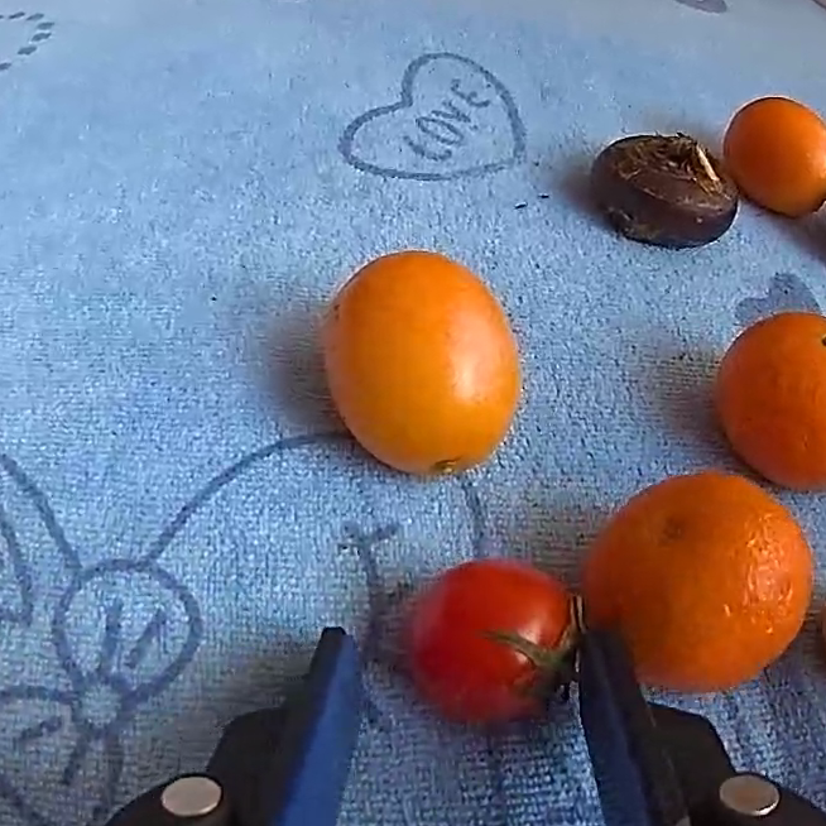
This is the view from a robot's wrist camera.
What horizontal direction, left or right, takes the small red tomato near column 488, row 628 to the big orange near column 699, row 571 in this picture? Answer: right
Assess: is the small red tomato near column 488, row 628 narrow enough for a finger spread of 6 centimeters? Yes or no? Answer: yes
